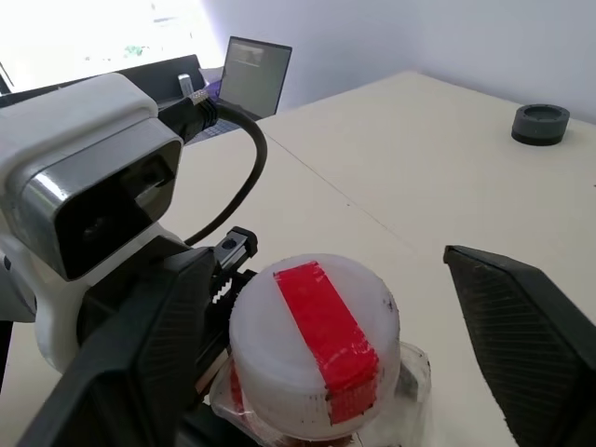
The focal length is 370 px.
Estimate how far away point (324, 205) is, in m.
0.47
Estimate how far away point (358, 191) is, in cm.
48.8
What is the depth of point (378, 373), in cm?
7.5
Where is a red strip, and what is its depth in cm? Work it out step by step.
Pixel: (346, 358)
Opposite edges: (305, 265), (363, 412)
Size in the image = sqrt((363 - 305)^2 + (412 - 265)^2) = 158 px
Physical size: about 3.3 cm
Depth = focal length * physical size / size in the image = 370 * 3.3 / 158 = 7.7 cm
